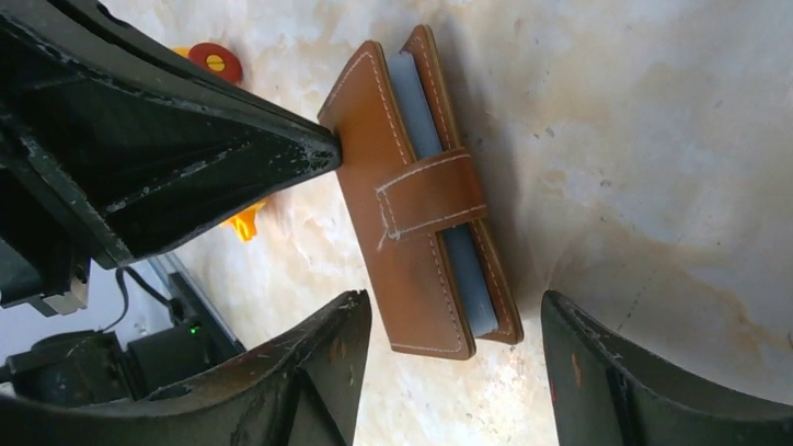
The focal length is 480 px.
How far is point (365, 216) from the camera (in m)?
0.183
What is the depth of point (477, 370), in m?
0.190
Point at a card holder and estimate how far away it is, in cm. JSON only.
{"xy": [414, 198], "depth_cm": 15.0}
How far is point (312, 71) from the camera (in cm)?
21.8
